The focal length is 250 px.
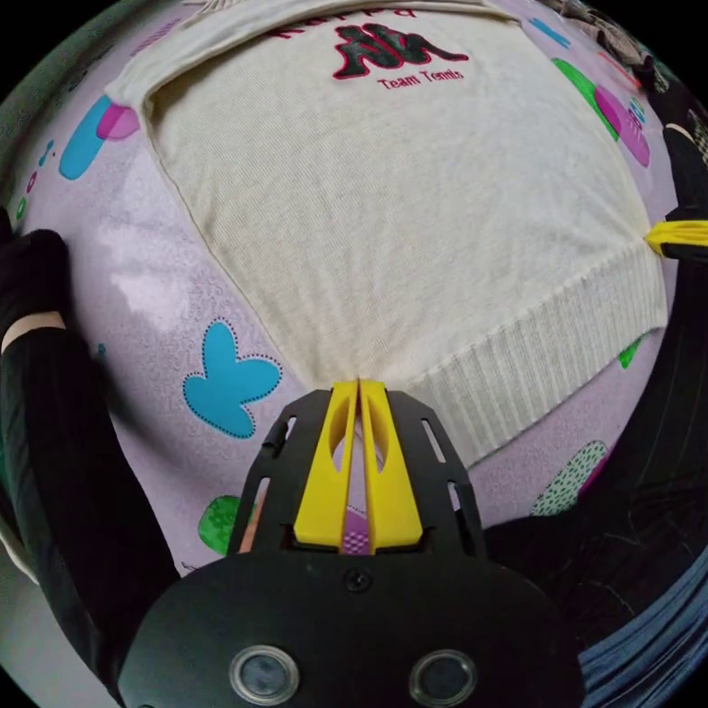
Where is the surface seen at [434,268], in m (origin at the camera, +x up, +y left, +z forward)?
(0.048, -0.044, 0.132)

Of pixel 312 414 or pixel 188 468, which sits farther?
pixel 188 468

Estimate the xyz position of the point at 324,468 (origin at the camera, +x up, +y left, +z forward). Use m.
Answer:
(-0.037, 0.010, 0.075)

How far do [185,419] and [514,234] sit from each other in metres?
0.253

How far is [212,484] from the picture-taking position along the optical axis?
17.5 centimetres

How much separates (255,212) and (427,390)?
14.0 cm

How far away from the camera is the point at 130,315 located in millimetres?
131

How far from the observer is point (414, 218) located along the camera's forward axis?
0.124 m

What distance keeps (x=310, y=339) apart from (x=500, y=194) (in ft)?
0.465

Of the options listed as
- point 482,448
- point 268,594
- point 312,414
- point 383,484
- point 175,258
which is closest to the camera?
point 268,594

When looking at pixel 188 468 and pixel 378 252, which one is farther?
pixel 188 468

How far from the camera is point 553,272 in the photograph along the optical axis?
130mm

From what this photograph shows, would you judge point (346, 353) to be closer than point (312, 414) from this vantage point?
No

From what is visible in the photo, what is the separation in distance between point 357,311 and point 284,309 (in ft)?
0.133

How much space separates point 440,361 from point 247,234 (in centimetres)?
13.0

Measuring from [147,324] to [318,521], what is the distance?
16.1 cm

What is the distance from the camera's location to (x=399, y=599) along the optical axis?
0.118 feet

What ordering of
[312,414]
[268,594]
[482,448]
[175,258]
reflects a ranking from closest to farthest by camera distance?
[268,594], [312,414], [175,258], [482,448]

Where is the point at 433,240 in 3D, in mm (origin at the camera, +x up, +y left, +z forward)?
(62, -43, 127)

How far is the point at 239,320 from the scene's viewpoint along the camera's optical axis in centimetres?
13.9

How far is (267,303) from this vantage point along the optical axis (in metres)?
0.136

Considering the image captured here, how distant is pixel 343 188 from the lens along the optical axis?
0.119 meters

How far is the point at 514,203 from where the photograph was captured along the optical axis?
0.391 feet
